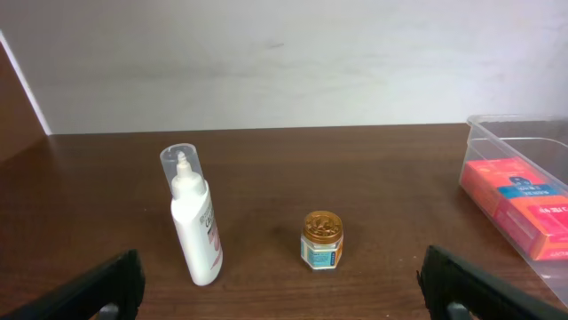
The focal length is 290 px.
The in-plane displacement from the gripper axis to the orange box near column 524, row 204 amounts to 25.4 centimeters to the right and 10.2 centimeters down.
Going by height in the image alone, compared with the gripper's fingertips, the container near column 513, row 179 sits higher.
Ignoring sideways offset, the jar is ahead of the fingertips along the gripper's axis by 15.2 centimeters.
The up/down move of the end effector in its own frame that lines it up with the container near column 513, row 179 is 8.6 centimeters down.
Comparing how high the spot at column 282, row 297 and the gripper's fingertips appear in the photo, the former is lower.
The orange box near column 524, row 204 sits 30.3 centimeters from the camera.
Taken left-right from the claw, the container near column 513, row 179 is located 25.3 centimeters to the right.
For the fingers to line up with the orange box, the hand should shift 25.4 centimeters to the right.
